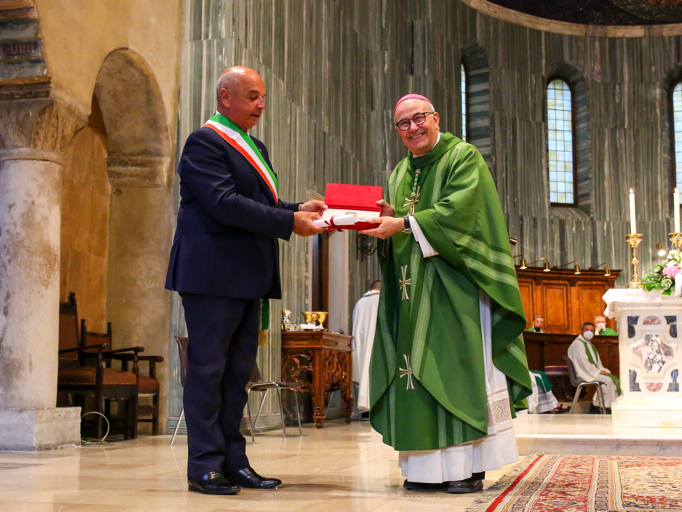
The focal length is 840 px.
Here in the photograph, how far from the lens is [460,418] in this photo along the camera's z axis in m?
3.45

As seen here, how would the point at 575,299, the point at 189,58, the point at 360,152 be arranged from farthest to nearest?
1. the point at 575,299
2. the point at 360,152
3. the point at 189,58

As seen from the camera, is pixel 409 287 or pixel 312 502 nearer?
pixel 312 502

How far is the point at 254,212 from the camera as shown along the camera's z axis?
3.36 m

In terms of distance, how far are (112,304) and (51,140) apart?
230 cm

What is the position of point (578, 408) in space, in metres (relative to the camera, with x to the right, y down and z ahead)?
(3.53, 2.26, 12.49)

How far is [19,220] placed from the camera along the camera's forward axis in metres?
5.73

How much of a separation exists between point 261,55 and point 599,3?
1310cm

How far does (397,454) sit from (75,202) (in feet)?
13.1

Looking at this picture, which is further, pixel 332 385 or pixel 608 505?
pixel 332 385

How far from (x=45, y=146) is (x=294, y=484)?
135 inches

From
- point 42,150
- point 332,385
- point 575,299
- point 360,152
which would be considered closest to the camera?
point 42,150

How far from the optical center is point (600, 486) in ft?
11.9

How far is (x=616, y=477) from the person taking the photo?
13.4ft

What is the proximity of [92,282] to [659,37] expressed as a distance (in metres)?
15.8

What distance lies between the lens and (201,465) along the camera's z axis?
10.9ft

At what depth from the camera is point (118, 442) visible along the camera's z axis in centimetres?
641

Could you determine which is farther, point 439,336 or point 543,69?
point 543,69

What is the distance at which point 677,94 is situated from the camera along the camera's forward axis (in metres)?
19.3

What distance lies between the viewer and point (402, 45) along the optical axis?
602 inches

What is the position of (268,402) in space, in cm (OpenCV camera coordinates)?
(-70, 143, 816)

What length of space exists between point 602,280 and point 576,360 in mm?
6058

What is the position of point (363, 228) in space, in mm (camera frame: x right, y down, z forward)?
(94, -116, 3490)
